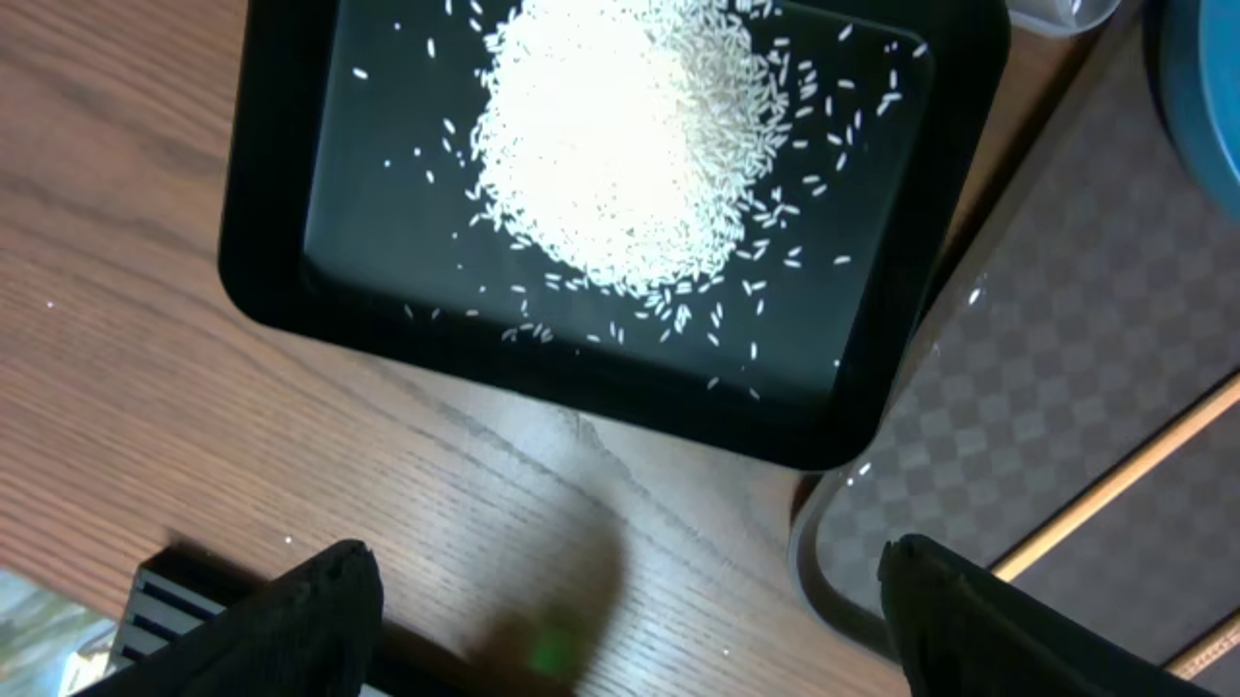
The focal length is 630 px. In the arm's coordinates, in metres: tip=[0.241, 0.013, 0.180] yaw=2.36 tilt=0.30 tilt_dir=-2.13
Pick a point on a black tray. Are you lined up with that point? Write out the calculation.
Black tray: pixel (351, 270)
Going straight down, the gripper lands at: (652, 358)
Gap right in the image ≈ -0.138 m
Gap up in the image ≈ 0.038 m
Image right, in the arm's axes = (cos(yaw), sin(yaw)) = (cos(2.36), sin(2.36)) = (-0.710, 0.704)
Image up, in the arm's axes = (-sin(yaw), cos(yaw)) = (-0.704, -0.710)
Move = gap right · image right + gap up · image up = -0.138 · (-0.710, 0.704) + 0.038 · (-0.704, -0.710) = (0.071, -0.124) m
Goal = tip + move = (0.241, 0.013) + (0.071, -0.124) = (0.312, -0.111) m
Distance to move = √(0.071² + (-0.124)²) = 0.143 m
Lined up (within 0.02 m)? 0.143 ≥ 0.02, so no
